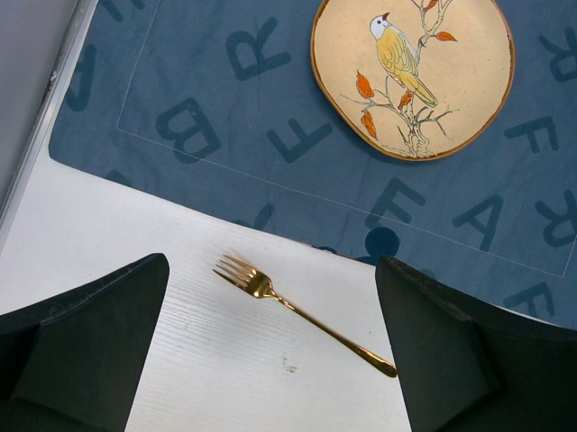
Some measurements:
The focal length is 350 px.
Moving straight along its axis, the tool tip reaches the level of the fork at (302,313) after 0.07 m.
The plate at (412,76) sits 0.29 m from the gripper's fingertips.
To line up with the fork at (302,313), the gripper must shift right.
